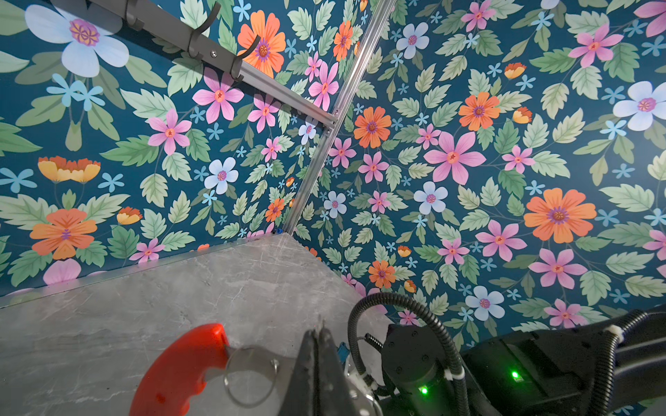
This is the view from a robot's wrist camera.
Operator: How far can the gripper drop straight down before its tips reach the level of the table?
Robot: Approx. 11.9 inches
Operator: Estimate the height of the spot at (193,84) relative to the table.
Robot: Approx. 13.2 inches
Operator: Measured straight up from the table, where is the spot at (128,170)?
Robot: Approx. 6.9 inches
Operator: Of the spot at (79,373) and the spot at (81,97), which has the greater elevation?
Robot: The spot at (81,97)
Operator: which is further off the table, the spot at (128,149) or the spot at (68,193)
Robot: The spot at (128,149)
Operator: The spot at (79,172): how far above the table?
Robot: Approx. 6.6 inches
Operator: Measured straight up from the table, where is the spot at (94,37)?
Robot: Approx. 13.5 inches
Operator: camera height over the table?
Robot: Approx. 14.8 inches
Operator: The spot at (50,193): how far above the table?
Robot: Approx. 5.4 inches
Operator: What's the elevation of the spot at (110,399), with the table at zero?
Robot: Approx. 0.0 inches
